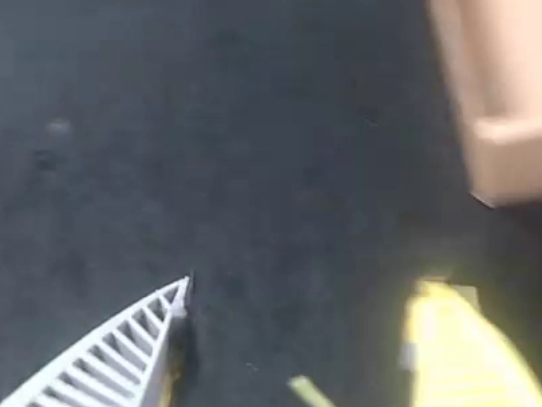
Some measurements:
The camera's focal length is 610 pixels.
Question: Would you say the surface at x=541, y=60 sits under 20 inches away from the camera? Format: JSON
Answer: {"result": true}

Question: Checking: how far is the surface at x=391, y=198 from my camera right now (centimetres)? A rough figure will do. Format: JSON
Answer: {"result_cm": 26}

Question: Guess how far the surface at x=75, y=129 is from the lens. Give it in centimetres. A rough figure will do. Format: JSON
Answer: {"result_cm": 34}

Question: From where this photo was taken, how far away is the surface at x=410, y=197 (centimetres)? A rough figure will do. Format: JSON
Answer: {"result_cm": 26}

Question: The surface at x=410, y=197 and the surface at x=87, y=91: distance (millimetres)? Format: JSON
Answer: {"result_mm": 203}

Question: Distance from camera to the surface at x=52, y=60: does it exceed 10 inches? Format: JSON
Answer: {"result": true}

